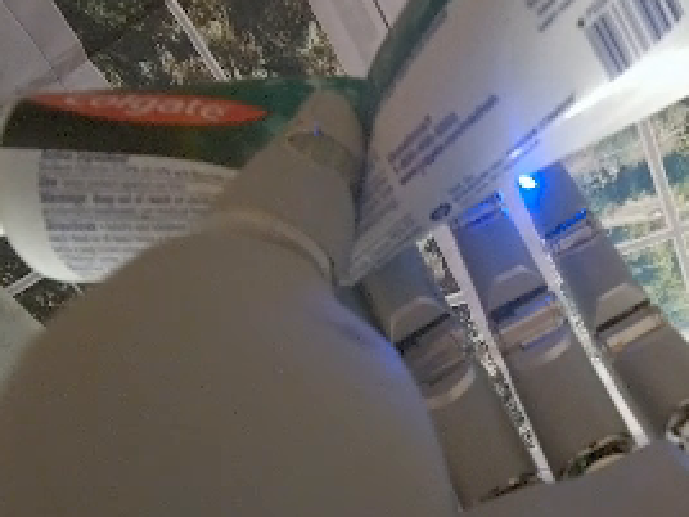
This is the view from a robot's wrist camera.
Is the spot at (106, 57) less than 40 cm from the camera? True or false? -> false
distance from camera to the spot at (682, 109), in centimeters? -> around 39.4 cm
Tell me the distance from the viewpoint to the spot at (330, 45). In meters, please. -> around 0.512 m
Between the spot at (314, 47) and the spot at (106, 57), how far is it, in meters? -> around 0.213 m
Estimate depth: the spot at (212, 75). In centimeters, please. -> around 58.0 cm
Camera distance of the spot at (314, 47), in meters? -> around 0.520 m
